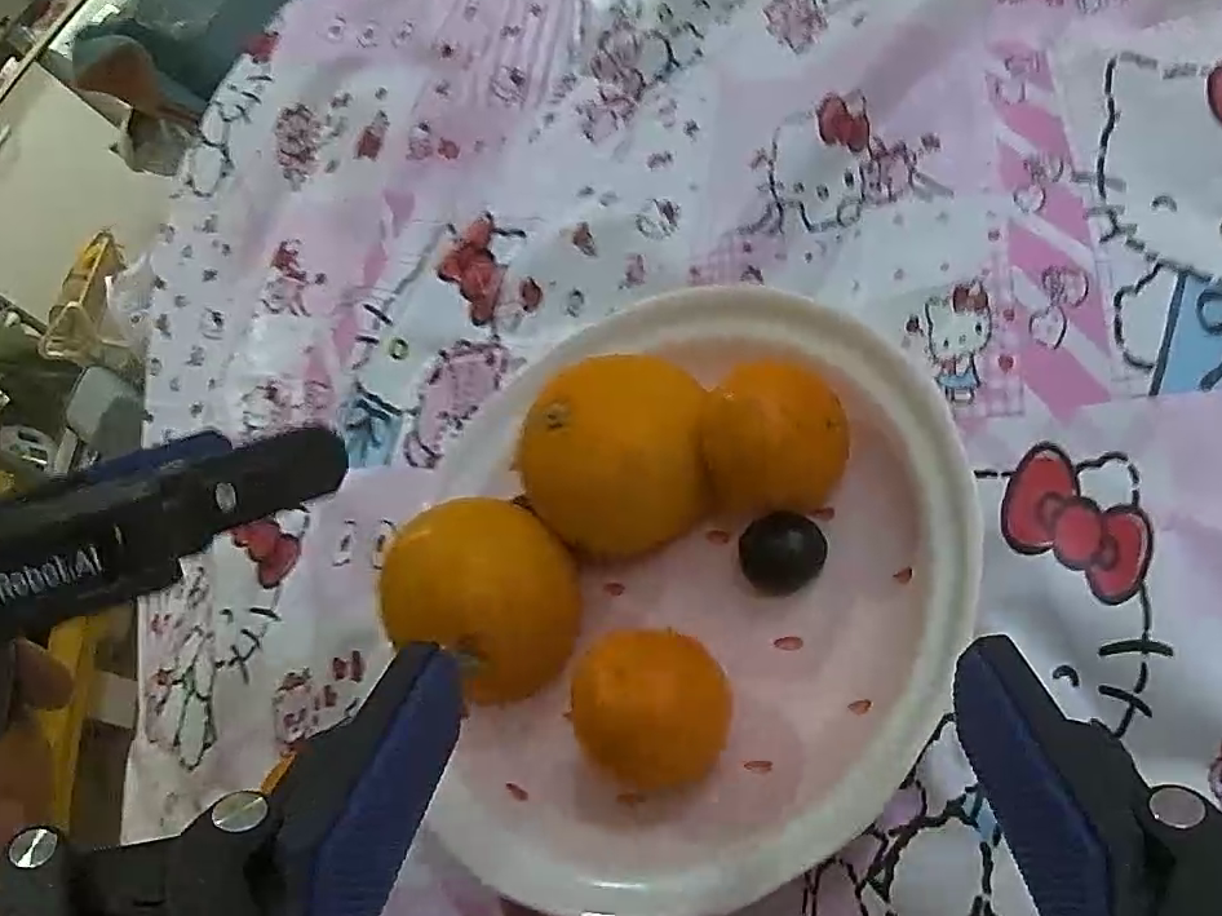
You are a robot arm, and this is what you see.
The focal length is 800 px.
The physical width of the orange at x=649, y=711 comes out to 4.2 centimeters.
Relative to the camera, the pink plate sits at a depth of 20.7 centimeters.
